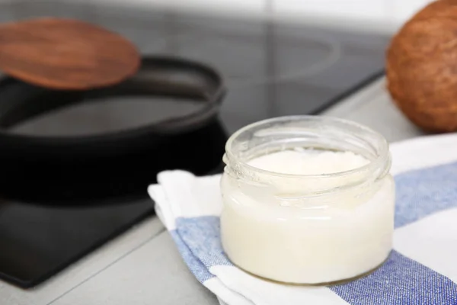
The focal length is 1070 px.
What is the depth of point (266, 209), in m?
0.526
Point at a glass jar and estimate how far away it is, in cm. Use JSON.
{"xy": [306, 203], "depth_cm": 52.3}
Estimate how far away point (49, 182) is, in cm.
67.0
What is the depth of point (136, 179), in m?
0.669
